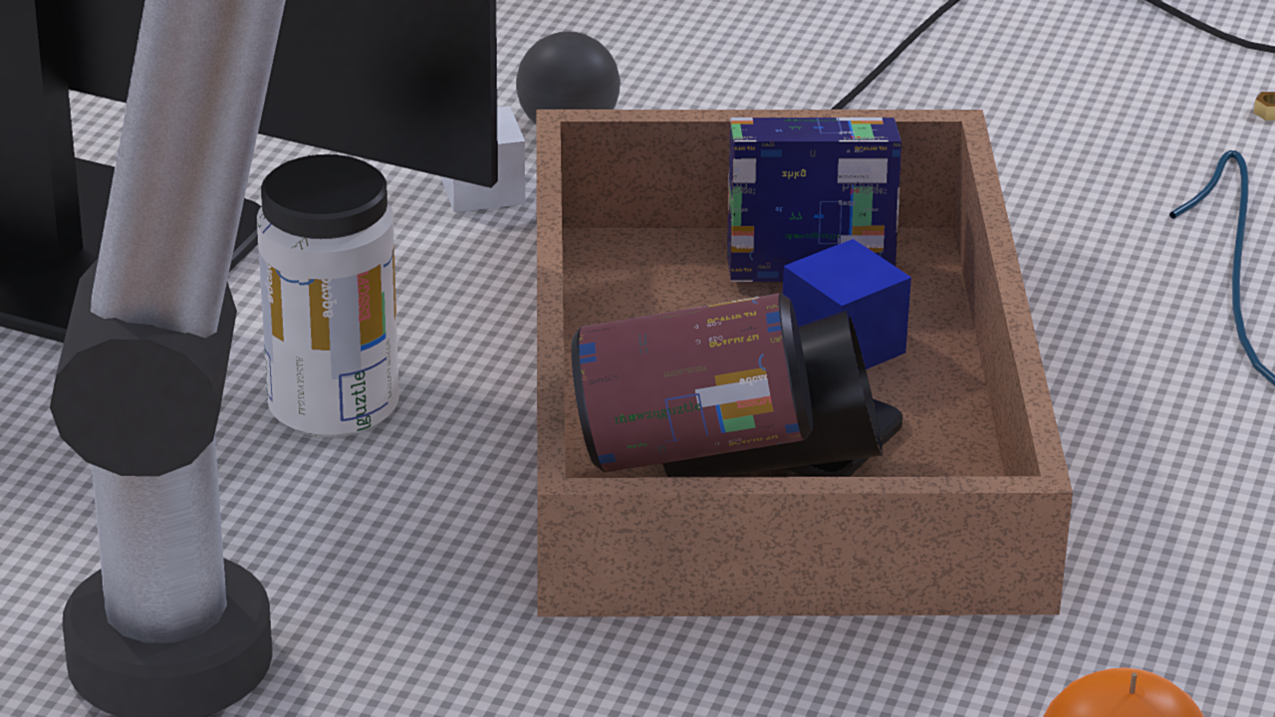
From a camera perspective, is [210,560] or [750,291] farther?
[750,291]

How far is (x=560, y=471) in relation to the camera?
62.71 inches

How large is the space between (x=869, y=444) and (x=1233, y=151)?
1.488 ft

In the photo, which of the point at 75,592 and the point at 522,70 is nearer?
the point at 75,592

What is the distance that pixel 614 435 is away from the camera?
1601mm

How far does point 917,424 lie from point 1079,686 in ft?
1.021

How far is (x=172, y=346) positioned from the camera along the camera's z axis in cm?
143.6

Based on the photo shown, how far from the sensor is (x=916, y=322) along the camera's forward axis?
1.843 metres

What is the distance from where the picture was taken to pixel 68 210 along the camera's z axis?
73.02 inches

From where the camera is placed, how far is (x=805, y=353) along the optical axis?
166.4cm

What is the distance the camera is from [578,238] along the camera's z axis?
191.2 centimetres

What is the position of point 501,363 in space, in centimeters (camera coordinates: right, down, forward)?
(-7.5, 0.3, 180.6)

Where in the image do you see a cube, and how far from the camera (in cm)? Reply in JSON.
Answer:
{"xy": [855, 292], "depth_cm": 177.5}

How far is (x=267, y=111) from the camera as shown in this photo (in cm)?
177.7

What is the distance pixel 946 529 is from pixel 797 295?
0.241 meters

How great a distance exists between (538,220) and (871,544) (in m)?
0.305

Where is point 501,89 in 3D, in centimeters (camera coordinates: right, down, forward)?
(-8.6, -17.1, 206.7)

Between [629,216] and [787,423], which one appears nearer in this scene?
[787,423]
